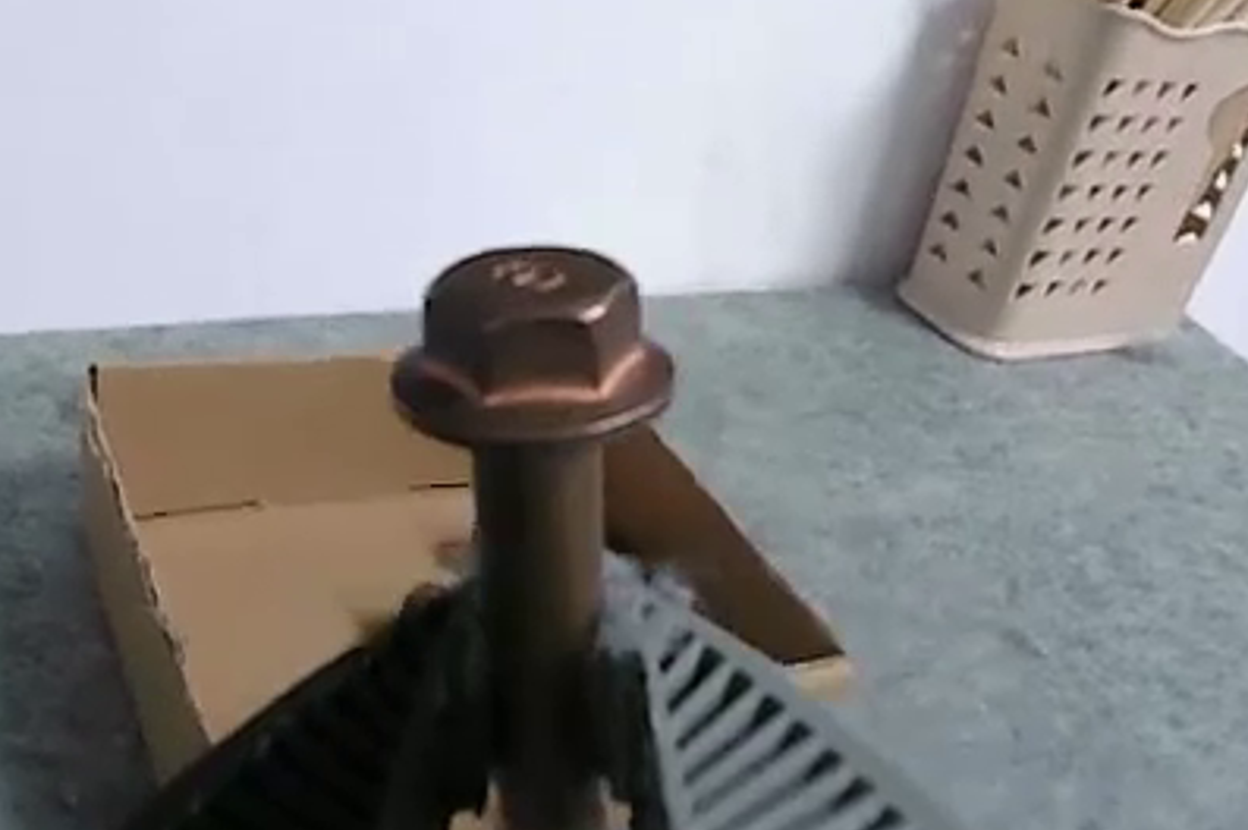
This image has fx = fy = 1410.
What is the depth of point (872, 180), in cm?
64.0
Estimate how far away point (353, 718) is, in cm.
10.8
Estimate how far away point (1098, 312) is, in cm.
64.6
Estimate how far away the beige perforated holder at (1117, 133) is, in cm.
61.9
